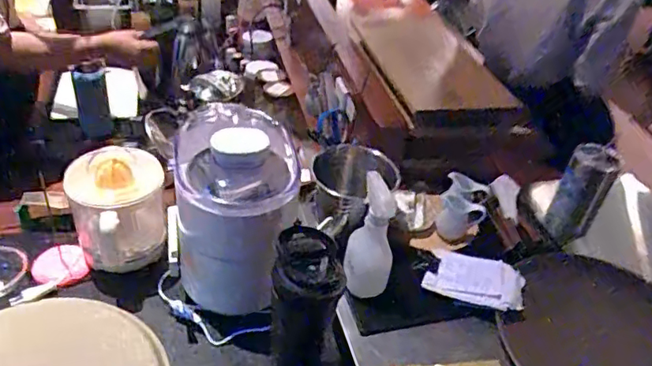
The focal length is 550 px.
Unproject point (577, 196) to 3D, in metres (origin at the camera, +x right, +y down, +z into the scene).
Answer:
(0.491, 0.025, 1.069)

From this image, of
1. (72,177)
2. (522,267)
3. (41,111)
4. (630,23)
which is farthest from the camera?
(41,111)

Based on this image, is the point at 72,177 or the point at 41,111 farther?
the point at 41,111

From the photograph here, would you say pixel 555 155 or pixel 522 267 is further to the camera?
pixel 555 155

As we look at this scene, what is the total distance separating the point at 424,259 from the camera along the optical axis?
0.972m

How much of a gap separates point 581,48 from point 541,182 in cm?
32.2

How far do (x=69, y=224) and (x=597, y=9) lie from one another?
3.547 ft

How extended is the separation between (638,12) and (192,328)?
1032 millimetres

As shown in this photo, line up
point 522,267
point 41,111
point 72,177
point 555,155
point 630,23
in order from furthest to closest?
point 41,111 > point 555,155 > point 630,23 > point 522,267 > point 72,177

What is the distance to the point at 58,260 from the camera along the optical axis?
889 millimetres

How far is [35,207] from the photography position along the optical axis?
929mm

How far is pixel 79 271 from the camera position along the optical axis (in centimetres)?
86.3

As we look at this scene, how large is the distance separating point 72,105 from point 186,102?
49.9cm

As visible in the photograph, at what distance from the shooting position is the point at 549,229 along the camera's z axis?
1.102 metres

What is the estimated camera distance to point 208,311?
2.782 feet

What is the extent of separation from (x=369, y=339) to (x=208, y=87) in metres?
0.751

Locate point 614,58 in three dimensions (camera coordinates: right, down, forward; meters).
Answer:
(0.620, -0.267, 1.177)

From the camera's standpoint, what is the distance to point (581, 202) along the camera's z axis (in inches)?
42.09

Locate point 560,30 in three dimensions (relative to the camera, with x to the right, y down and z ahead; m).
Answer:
(0.493, -0.320, 1.148)

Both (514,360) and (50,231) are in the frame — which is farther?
(50,231)

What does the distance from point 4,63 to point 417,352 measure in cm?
114.3

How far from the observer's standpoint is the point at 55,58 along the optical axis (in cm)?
128.7

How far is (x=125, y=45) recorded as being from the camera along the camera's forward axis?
1.311 metres
